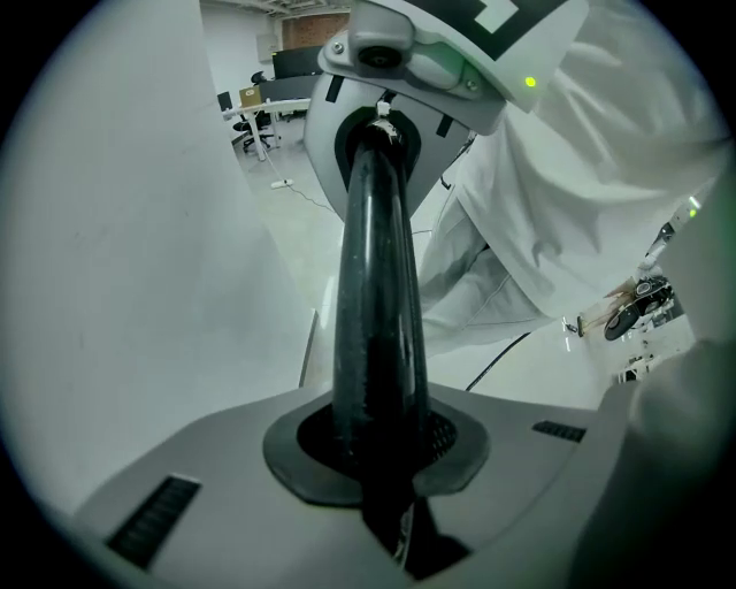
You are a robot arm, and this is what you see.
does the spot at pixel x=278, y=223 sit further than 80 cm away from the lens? Yes
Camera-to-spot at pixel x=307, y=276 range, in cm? Looks like 111.0 cm.
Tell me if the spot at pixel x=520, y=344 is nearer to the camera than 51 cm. No
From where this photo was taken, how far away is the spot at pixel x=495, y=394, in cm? I'd say 93.7 cm.
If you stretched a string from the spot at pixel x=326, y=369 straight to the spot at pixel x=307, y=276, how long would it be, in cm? It's about 60.1 cm.
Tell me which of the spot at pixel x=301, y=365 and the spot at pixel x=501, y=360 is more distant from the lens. The spot at pixel x=501, y=360 is further away.
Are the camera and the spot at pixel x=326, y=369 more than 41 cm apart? Yes
